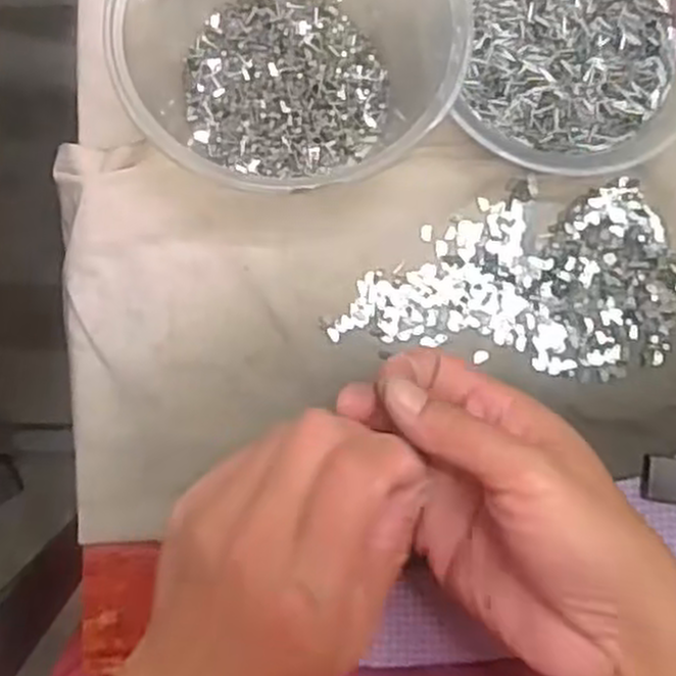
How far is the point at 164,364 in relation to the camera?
37.2 cm

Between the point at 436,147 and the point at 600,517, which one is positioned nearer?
the point at 600,517

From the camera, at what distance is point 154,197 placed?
0.371 metres

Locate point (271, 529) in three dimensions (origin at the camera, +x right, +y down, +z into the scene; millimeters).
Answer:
(-22, 57, 264)

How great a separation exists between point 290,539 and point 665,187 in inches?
9.58

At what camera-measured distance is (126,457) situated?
375 millimetres

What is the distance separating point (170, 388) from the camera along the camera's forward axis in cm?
37.2

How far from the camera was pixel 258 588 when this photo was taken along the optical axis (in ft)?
0.850

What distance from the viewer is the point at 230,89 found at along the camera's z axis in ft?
1.213

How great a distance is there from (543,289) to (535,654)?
0.149 meters

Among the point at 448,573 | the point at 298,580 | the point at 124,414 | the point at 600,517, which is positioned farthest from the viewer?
the point at 124,414

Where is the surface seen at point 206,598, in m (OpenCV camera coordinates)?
(-0.043, 0.079, 0.271)

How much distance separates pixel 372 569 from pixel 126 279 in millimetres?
173

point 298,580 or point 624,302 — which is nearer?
point 298,580

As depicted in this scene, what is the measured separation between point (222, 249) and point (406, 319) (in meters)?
0.091

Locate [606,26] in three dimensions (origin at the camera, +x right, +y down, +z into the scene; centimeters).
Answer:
(12.1, -14.2, 36.3)

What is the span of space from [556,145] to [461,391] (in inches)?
4.54

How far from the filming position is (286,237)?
37.6 centimetres

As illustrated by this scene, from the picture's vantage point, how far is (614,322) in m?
0.383

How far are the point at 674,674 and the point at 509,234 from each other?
0.578ft

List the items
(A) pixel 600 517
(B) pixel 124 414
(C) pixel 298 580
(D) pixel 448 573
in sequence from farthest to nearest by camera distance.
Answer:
(B) pixel 124 414, (D) pixel 448 573, (A) pixel 600 517, (C) pixel 298 580

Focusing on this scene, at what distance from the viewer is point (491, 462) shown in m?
0.299

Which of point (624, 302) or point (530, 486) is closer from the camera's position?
point (530, 486)
